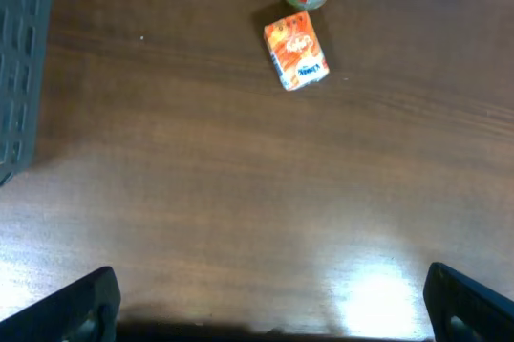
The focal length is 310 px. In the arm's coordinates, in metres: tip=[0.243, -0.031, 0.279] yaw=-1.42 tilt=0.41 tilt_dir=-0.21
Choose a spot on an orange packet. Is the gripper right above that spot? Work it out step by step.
Orange packet: at (297, 55)
Spot straight below the gripper: (237, 181)
Offset right in the image ≈ 0.066 m
Offset up in the image ≈ 0.146 m
Image right, in the arm's axes = (cos(yaw), sin(yaw)) = (cos(-1.42), sin(-1.42)) = (0.150, -0.989)
Image up, in the arm's axes = (-sin(yaw), cos(yaw)) = (0.989, 0.150)
Move = offset right × image right + offset up × image up = 0.066 × (0.150, -0.989) + 0.146 × (0.989, 0.150) = (0.154, -0.043) m
Target = tip + move = (0.243, -0.031) + (0.154, -0.043) = (0.397, -0.074) m
Length of the move = √(0.154² + (-0.043)²) = 0.160 m
Lined up (within 0.02 m)? 0.160 ≥ 0.02, so no
